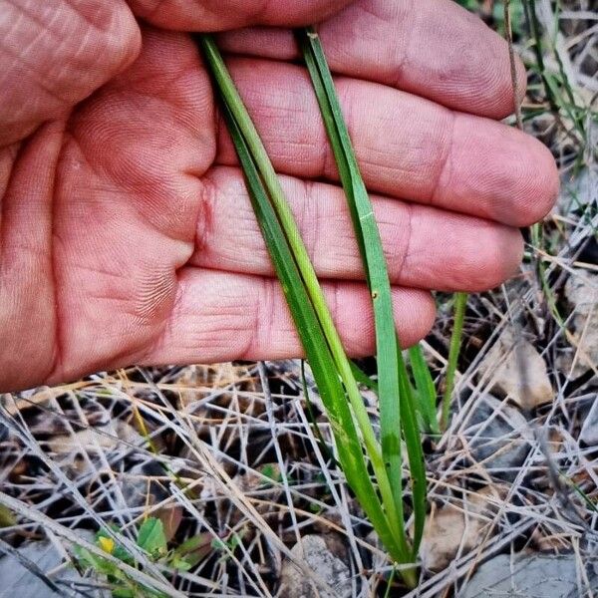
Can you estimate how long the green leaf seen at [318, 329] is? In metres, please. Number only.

0.14

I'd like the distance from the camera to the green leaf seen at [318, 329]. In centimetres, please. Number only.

26

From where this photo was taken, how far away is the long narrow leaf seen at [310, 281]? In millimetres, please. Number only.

263

